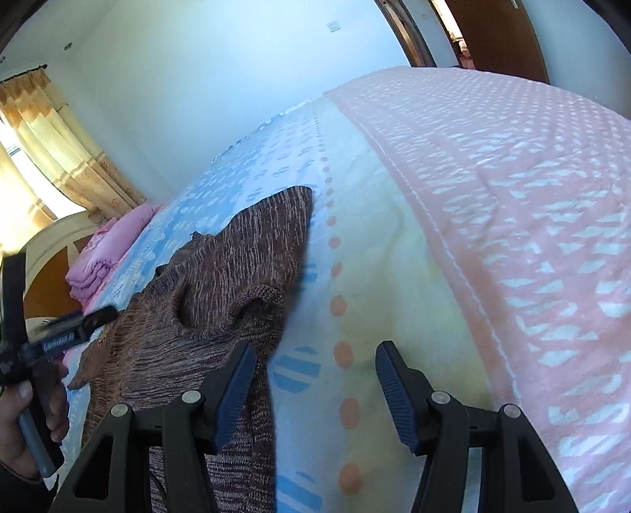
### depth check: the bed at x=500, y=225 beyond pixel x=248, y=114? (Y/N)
N.

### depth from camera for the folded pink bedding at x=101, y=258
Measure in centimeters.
Somewhere near 89.8 cm.

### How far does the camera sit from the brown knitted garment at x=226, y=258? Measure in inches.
About 9.8 in.

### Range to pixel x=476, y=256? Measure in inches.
Approximately 4.8 in.

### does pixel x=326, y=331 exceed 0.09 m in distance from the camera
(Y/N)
Y.

